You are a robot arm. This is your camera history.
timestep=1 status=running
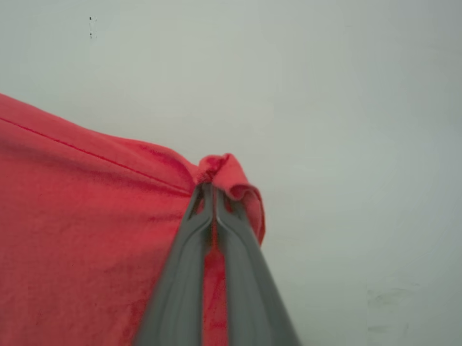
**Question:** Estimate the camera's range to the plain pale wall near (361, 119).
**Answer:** 39.4 cm

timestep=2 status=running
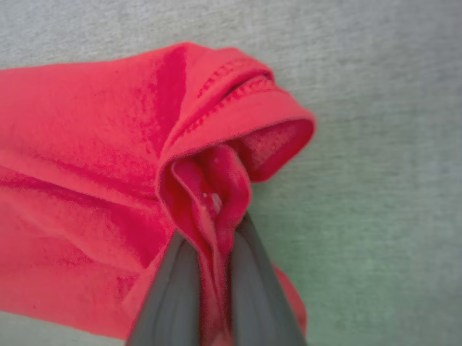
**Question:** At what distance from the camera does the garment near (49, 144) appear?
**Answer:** 10.9 cm

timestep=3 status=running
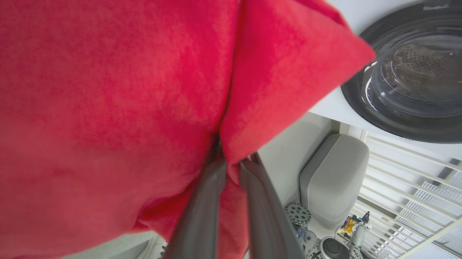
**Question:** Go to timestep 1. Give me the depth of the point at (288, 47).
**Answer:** 41.0 cm

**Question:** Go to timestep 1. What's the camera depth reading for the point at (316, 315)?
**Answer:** 52.7 cm

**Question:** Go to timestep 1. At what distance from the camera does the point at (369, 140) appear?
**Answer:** 38.7 cm

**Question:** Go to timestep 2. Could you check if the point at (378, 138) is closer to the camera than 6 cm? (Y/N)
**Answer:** N

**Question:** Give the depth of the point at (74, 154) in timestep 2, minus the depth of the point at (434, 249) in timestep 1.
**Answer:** -32.0 cm

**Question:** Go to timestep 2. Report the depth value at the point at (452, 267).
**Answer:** 8.8 cm

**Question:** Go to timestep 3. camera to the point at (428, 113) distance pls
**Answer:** 43.3 cm

